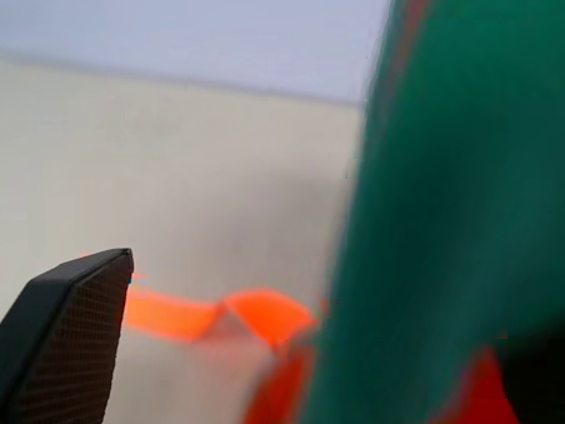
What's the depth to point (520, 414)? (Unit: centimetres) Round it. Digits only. 8
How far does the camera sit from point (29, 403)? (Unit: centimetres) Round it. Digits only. 6
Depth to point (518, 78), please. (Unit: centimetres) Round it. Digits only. 6
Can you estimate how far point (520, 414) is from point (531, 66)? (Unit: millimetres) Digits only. 57
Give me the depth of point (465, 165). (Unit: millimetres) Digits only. 67
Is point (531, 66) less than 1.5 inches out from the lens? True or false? False
